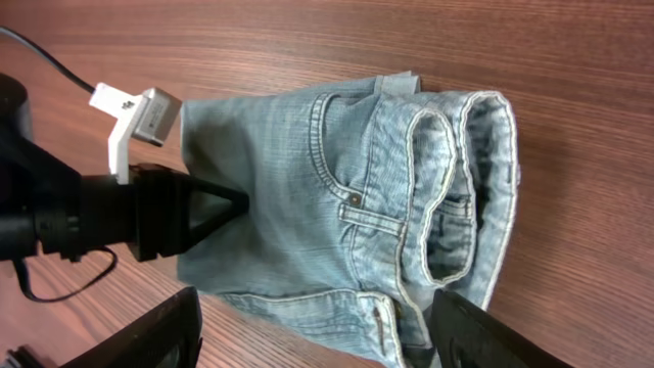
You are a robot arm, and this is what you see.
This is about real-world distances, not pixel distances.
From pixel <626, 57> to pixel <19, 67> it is 80 cm.
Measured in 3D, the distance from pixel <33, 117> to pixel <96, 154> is 18 cm.
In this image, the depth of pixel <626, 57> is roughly 22 cm.
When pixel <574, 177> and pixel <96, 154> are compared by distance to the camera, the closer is pixel <574, 177>.
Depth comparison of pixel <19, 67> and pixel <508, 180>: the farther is pixel <19, 67>.
